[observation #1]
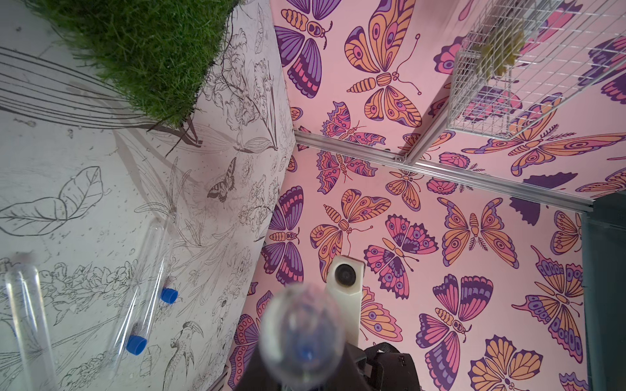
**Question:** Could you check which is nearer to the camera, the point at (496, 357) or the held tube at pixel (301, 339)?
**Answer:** the held tube at pixel (301, 339)

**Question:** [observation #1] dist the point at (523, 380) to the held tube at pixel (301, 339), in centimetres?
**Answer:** approx. 87.5 centimeters

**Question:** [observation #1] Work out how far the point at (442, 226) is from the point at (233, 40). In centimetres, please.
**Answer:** approx. 73.3 centimeters

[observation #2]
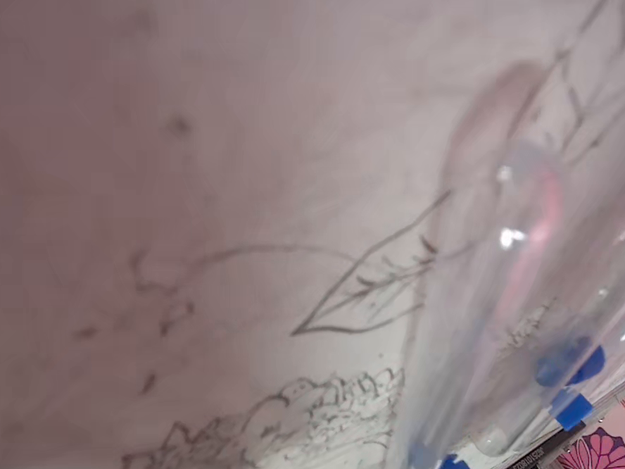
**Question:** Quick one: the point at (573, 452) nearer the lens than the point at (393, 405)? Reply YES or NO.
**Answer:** NO

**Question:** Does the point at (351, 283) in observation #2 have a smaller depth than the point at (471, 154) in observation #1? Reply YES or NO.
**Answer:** YES

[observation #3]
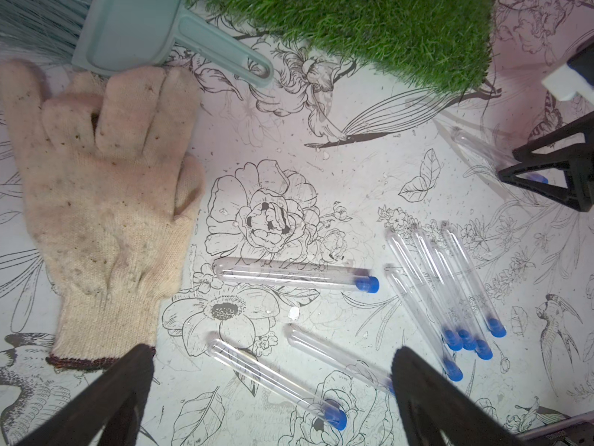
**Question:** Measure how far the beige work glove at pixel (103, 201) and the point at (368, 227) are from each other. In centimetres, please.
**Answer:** approx. 23.5 centimeters

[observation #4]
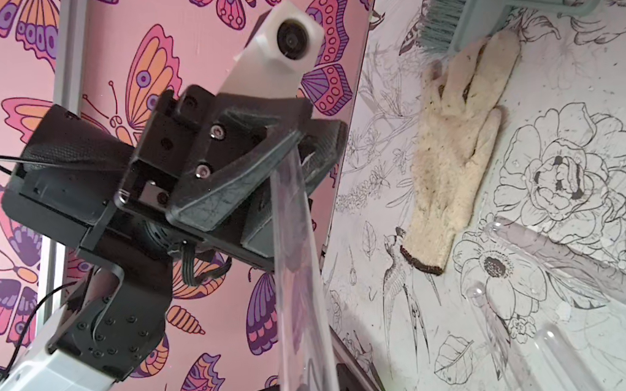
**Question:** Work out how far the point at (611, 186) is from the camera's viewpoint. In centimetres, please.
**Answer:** approx. 26.2 centimeters

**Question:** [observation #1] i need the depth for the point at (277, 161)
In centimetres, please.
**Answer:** approx. 64.1 centimeters

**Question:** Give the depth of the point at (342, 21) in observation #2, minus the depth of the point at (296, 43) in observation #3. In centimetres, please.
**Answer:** -18.4 centimeters

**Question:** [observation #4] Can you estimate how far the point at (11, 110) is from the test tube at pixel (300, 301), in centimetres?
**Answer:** approx. 62.2 centimeters

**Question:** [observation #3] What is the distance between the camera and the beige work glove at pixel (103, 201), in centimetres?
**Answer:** approx. 16.4 centimeters

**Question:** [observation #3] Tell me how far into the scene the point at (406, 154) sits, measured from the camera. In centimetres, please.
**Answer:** approx. 28.1 centimeters

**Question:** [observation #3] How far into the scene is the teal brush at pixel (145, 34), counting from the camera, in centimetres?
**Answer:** approx. 17.1 centimeters

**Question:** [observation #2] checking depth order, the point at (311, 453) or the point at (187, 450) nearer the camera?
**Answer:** the point at (187, 450)

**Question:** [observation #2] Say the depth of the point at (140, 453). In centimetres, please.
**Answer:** approx. 6.3 centimeters

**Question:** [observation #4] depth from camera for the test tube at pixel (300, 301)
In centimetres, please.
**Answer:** approx. 10.8 centimeters

